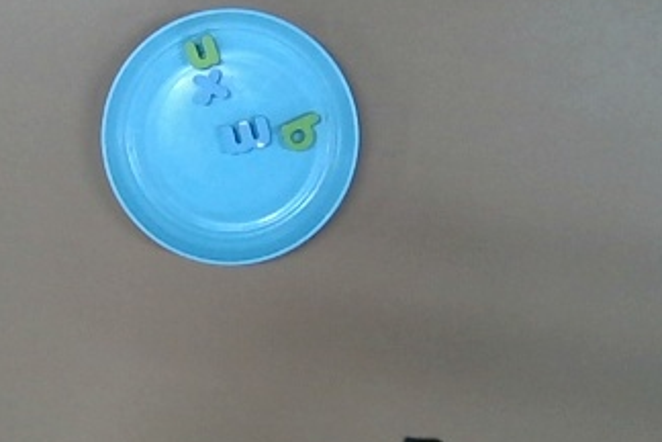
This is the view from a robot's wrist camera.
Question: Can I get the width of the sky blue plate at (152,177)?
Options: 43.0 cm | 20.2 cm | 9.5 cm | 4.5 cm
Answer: 20.2 cm

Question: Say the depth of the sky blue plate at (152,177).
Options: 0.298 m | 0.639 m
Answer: 0.639 m

